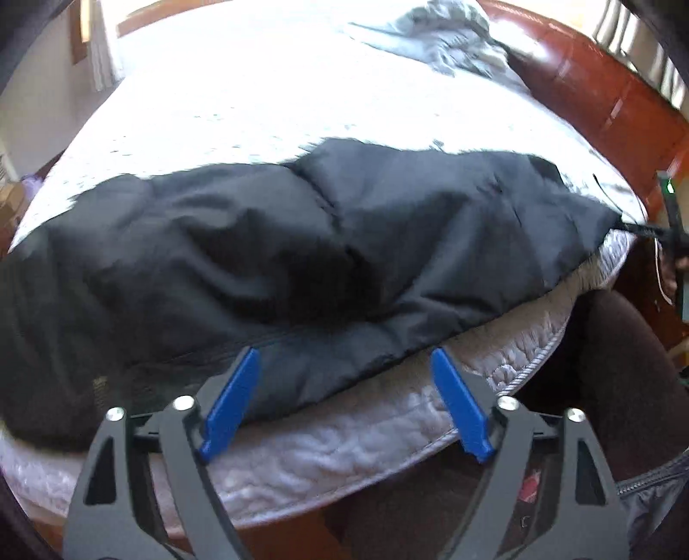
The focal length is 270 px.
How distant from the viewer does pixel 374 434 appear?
5.22 inches

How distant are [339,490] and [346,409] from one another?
0.052 metres

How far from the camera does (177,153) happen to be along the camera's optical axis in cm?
25.5

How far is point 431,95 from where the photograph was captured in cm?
47.5

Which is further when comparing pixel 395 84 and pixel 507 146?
pixel 395 84

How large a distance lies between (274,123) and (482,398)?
0.385 metres

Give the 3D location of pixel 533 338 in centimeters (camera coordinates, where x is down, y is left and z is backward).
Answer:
(4.8, -16.2, -18.4)

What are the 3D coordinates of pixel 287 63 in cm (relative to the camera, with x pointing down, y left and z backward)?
(-69.2, 18.6, -60.3)

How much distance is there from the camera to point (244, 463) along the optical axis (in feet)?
0.370

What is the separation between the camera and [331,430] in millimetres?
131

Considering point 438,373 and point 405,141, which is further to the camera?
point 405,141

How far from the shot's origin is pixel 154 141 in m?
0.280

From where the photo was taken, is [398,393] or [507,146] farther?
[507,146]

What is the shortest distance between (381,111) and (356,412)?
434 millimetres

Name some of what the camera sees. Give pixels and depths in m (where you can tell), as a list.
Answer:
- quilted mattress (344, 452): 0.126 m
- black pants (301, 241)

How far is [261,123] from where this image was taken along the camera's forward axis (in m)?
0.311

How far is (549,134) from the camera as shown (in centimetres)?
51.8

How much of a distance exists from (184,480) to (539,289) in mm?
274
